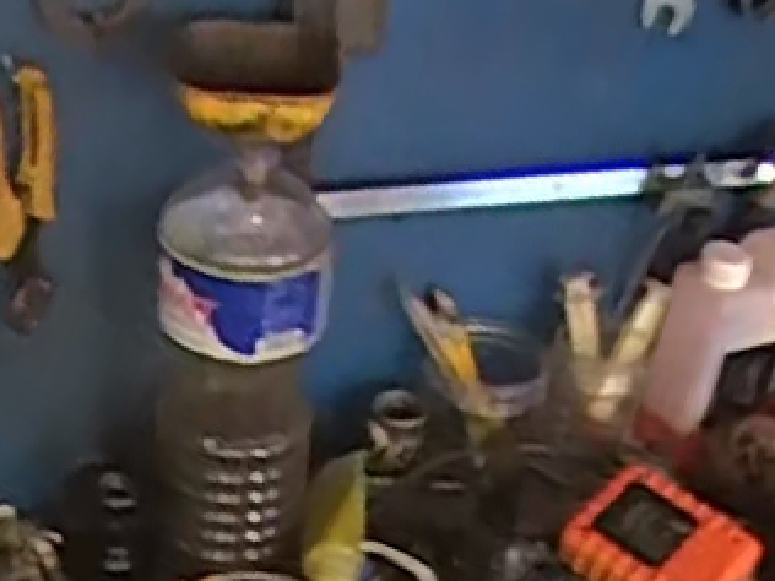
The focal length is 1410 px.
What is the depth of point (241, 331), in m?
0.843
